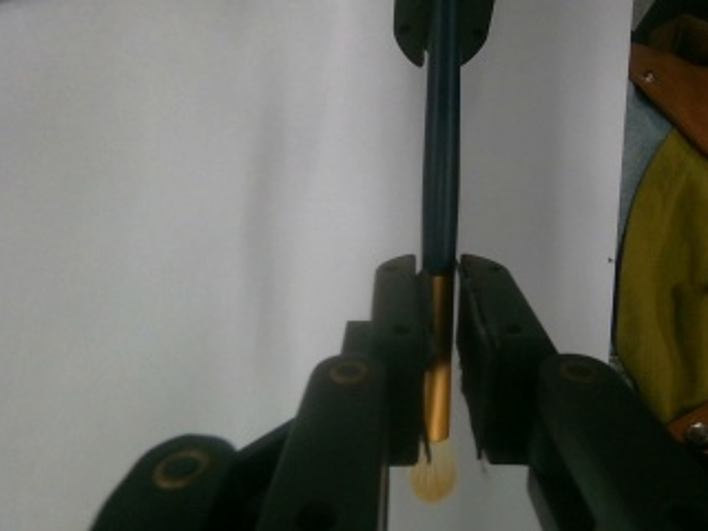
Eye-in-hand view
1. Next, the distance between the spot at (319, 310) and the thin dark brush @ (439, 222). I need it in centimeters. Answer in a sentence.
Taking depth into account, the spot at (319, 310) and the thin dark brush @ (439, 222) are 7.8 centimeters apart.
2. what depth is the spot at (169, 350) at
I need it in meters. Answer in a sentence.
The spot at (169, 350) lies at roughly 0.167 meters from the camera.
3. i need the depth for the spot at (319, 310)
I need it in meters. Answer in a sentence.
The spot at (319, 310) lies at roughly 0.173 meters from the camera.
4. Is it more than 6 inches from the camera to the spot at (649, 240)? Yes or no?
yes
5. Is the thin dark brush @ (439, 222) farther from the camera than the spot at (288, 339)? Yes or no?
no
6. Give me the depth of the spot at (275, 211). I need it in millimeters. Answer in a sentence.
In this image, the depth of the spot at (275, 211) is roughly 177 millimeters.
